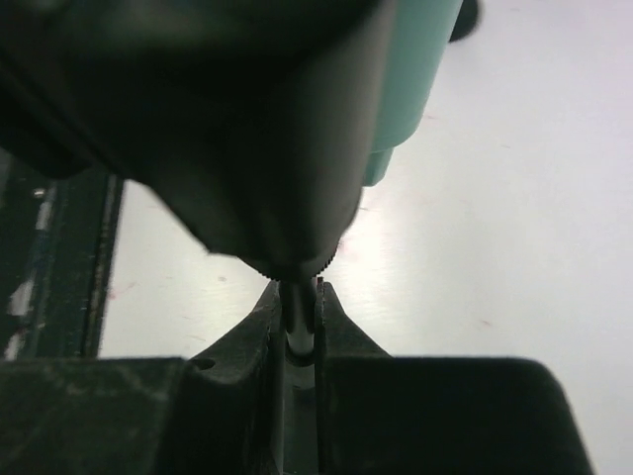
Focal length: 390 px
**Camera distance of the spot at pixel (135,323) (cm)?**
approximately 37.3 centimetres

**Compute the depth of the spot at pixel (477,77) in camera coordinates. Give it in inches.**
approximately 18.4 inches

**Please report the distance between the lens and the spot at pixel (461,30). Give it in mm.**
approximately 493 millimetres

